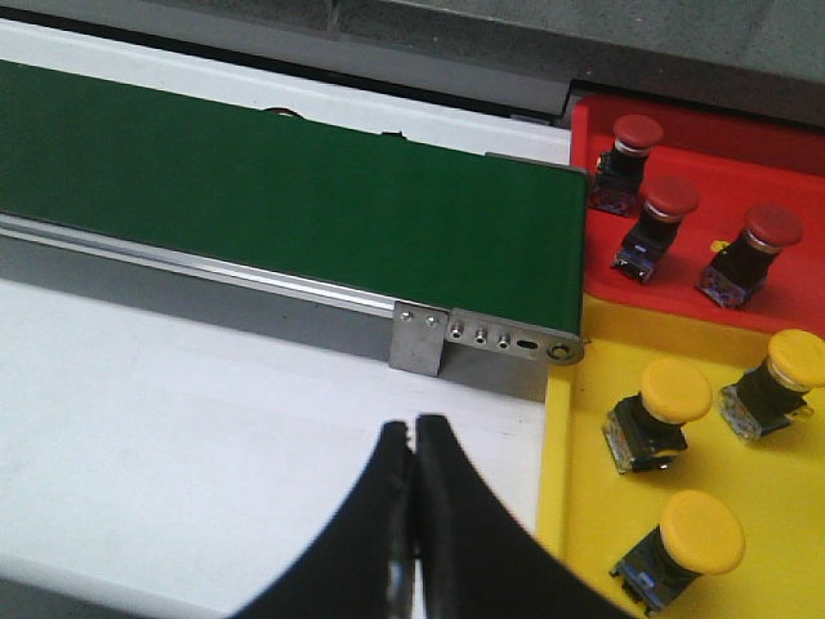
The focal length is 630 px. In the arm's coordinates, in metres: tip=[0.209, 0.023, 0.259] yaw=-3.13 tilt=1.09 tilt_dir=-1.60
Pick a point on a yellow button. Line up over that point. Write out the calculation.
Yellow button: pixel (703, 535)
Where the gripper would land: below the picture
Offset right in the picture ~ 0.137 m
Offset up in the picture ~ 0.055 m
Picture right, in the arm's axes = (cos(yaw), sin(yaw)) = (cos(-3.13), sin(-3.13)) = (-1.000, -0.012)
Picture up, in the arm's axes = (-sin(yaw), cos(yaw)) = (0.012, -1.000)
Move = offset right * picture right + offset up * picture up = 0.137 * (-1.000, -0.012) + 0.055 * (0.012, -1.000) = (-0.136, -0.057) m
New position = tip + move = (0.209, 0.023) + (-0.136, -0.057) = (0.073, -0.034) m
Length of the move = sqrt((-0.136)**2 + (-0.057)**2) = 0.147 m
Lined up before the move (within 0.02 m)? 0.147 >= 0.02, so no
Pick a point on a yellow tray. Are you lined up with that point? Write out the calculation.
Yellow tray: pixel (597, 510)
Where the gripper would land: below the picture
Offset right in the picture ~ 0.117 m
Offset up in the picture ~ 0.099 m
Picture right, in the arm's axes = (cos(yaw), sin(yaw)) = (cos(-3.13), sin(-3.13)) = (-1.000, -0.012)
Picture up, in the arm's axes = (-sin(yaw), cos(yaw)) = (0.012, -1.000)
Move = offset right * picture right + offset up * picture up = 0.117 * (-1.000, -0.012) + 0.099 * (0.012, -1.000) = (-0.116, -0.100) m
New position = tip + move = (0.209, 0.023) + (-0.116, -0.100) = (0.093, -0.077) m
Length of the move = sqrt((-0.116)**2 + (-0.100)**2) = 0.153 m
Lined up (within 0.02 m)? 0.153 >= 0.02, so no
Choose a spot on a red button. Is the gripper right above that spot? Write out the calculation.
Red button: pixel (768, 222)
Where the gripper would land: below the picture
Offset right in the picture ~ 0.244 m
Offset up in the picture ~ 0.261 m
Picture right, in the arm's axes = (cos(yaw), sin(yaw)) = (cos(-3.13), sin(-3.13)) = (-1.000, -0.012)
Picture up, in the arm's axes = (-sin(yaw), cos(yaw)) = (0.012, -1.000)
Move = offset right * picture right + offset up * picture up = 0.244 * (-1.000, -0.012) + 0.261 * (0.012, -1.000) = (-0.241, -0.264) m
New position = tip + move = (0.209, 0.023) + (-0.241, -0.264) = (-0.032, -0.241) m
Length of the move = sqrt((-0.241)**2 + (-0.264)**2) = 0.357 m
Lined up (within 0.02 m)? 0.357 >= 0.02, so no
